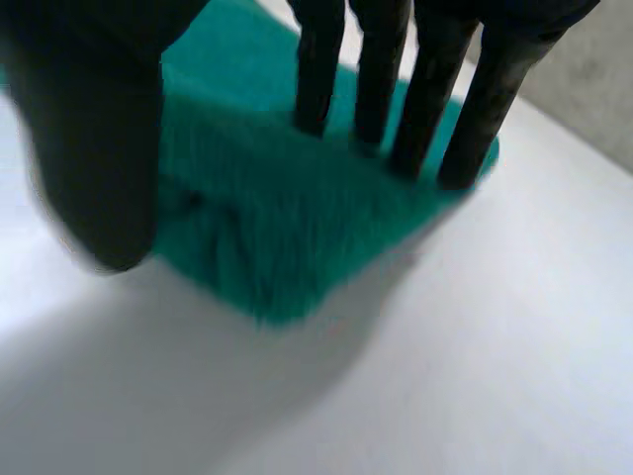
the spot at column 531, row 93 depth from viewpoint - 56 centimetres
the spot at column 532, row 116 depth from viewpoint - 53 centimetres
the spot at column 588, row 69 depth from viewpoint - 52 centimetres
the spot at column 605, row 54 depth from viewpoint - 50 centimetres
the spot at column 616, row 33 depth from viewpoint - 49 centimetres
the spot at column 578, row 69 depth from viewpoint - 52 centimetres
